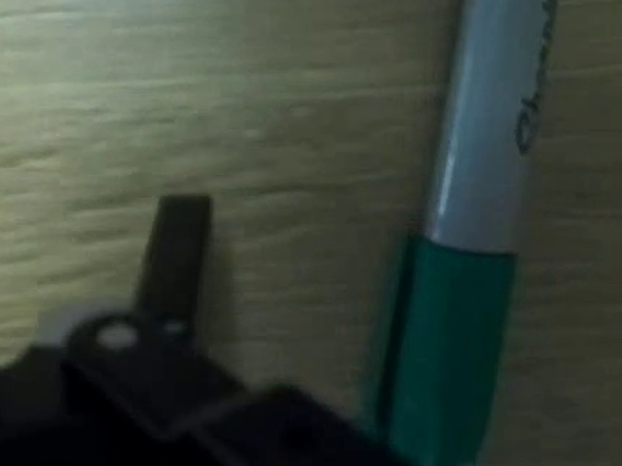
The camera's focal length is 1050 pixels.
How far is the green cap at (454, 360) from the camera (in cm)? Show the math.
Physical span ≈ 2.0 cm
Edge pixels: (384, 346), (498, 369)
Span in the image = √((498 − 384)² + (369 − 346)²) = 116 px
Distance from the camera = focal length × physical span ÷ span in the image = 1050 × 2.0 ÷ 116 = 18.1 cm
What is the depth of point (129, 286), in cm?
19.4
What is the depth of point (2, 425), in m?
0.112
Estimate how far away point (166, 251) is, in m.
0.142
